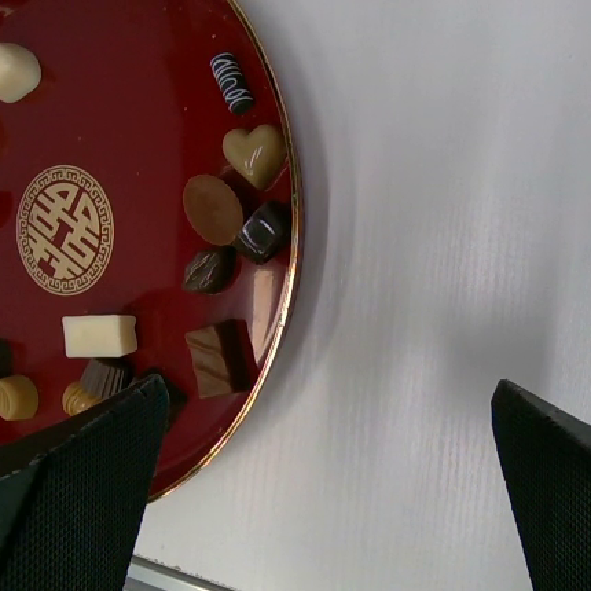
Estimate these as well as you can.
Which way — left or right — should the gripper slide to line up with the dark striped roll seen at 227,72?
left
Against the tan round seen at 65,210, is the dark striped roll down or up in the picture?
up
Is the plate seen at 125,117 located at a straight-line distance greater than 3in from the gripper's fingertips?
yes
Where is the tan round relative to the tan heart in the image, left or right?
left
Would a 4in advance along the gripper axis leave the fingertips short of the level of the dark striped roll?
yes
